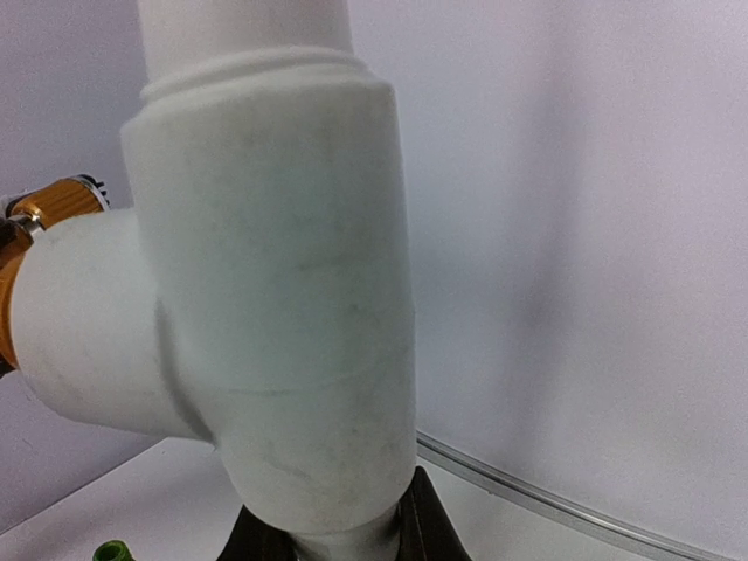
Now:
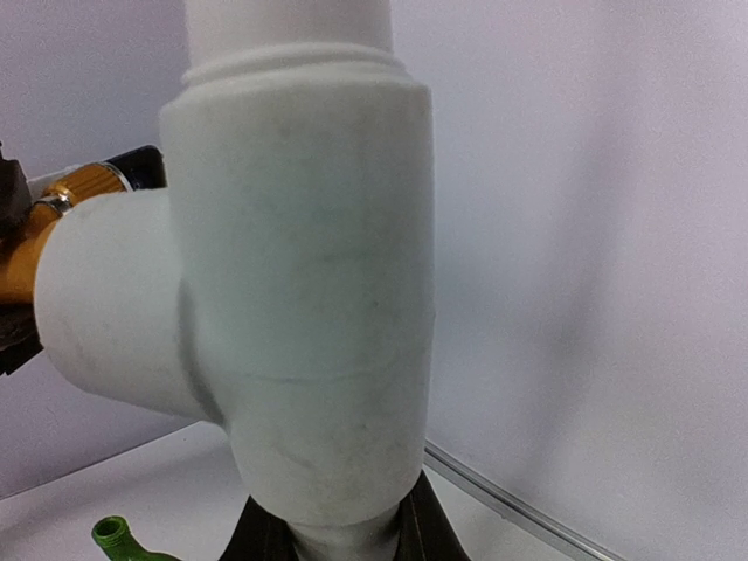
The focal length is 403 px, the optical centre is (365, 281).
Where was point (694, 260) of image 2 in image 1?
[658, 219]
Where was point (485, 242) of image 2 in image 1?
[445, 222]
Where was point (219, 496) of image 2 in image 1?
[211, 506]
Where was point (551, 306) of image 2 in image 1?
[518, 280]
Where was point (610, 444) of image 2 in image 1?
[594, 411]
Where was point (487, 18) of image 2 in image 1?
out of view
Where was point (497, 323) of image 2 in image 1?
[466, 302]
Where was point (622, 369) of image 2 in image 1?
[597, 336]
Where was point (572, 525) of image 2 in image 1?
[566, 495]
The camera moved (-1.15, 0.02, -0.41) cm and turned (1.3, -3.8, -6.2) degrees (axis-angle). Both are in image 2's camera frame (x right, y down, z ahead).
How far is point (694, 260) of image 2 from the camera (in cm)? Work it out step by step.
Same point in image 1: (658, 219)
Lens distortion: too large to triangulate
Depth ≈ 27.3 cm
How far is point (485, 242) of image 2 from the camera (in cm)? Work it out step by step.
Same point in image 1: (445, 222)
Lens distortion: small
Corrected for the turn = (445, 222) rotated by (-1.3, 3.8, 6.2) degrees = (478, 241)
Shift in x = 478 − 485 = -7 px, too small to triangulate
Depth ≈ 45.4 cm
